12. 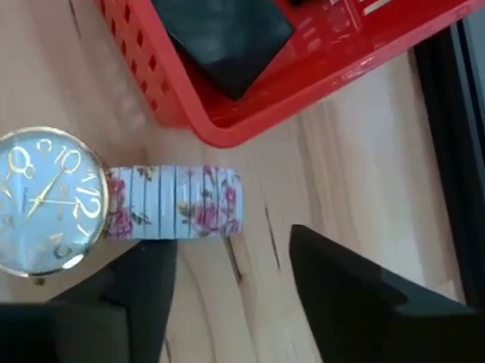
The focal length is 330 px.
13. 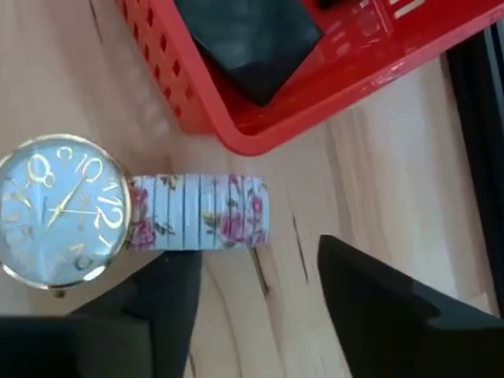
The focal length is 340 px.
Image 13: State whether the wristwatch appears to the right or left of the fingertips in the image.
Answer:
left
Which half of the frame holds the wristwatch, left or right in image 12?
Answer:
left
